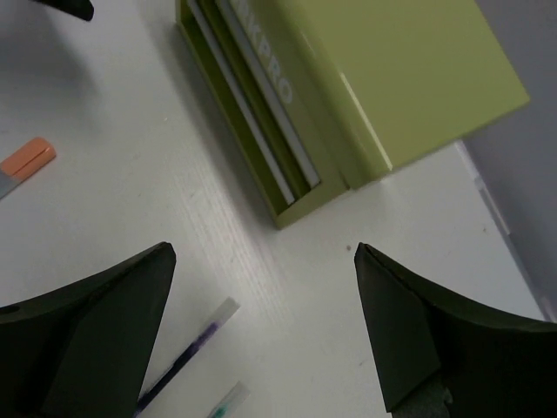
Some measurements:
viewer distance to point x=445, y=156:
18.3 in
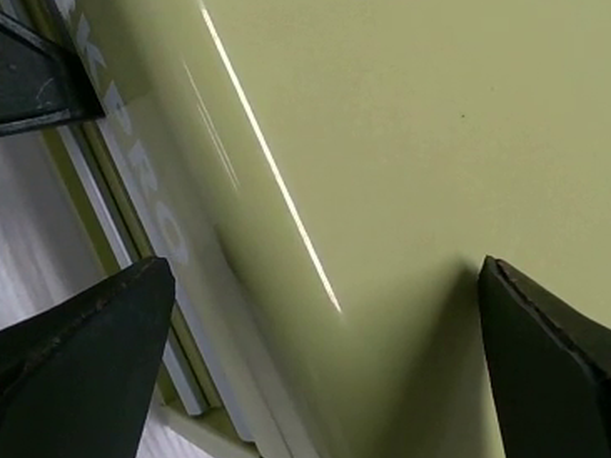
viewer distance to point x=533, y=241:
6.2 in
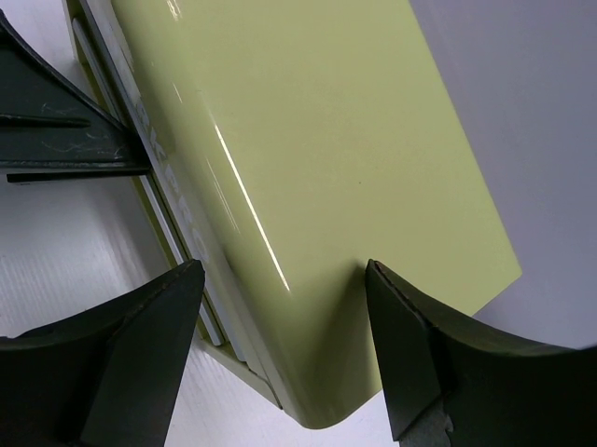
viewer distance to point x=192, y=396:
12.1 in
